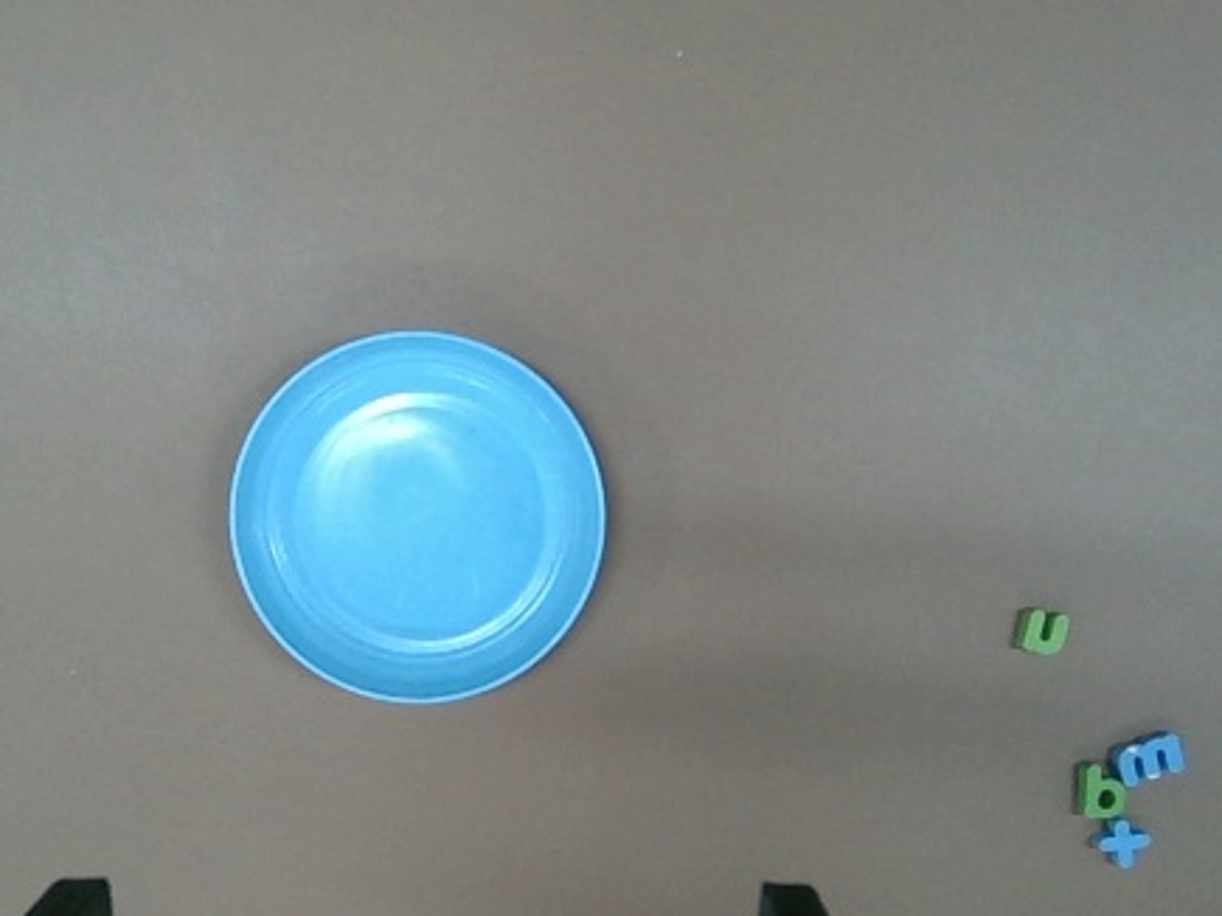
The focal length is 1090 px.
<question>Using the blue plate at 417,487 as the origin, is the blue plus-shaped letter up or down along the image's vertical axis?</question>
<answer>Down.</answer>
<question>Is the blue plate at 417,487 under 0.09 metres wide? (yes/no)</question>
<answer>No.</answer>
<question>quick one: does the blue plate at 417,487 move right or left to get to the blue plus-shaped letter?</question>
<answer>Right.</answer>
